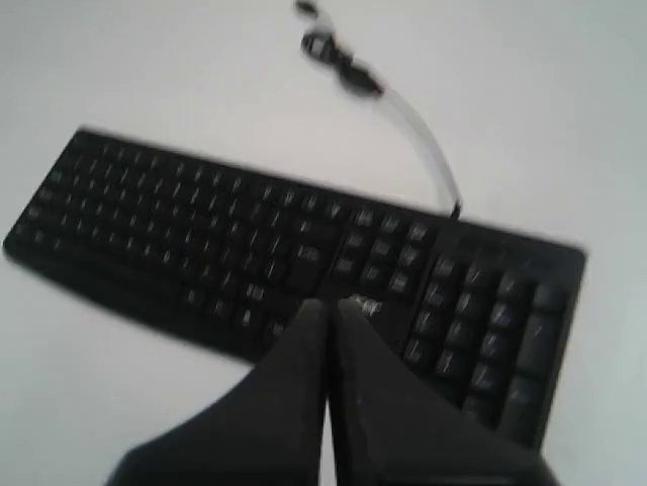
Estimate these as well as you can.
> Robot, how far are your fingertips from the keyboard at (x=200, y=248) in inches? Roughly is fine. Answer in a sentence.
The gap from the gripper tips to the keyboard at (x=200, y=248) is around 11 inches.
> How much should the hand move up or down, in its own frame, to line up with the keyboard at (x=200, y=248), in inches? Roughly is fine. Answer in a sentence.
In the end effector's frame, the vertical correction needed to align with the keyboard at (x=200, y=248) is 3 inches down.
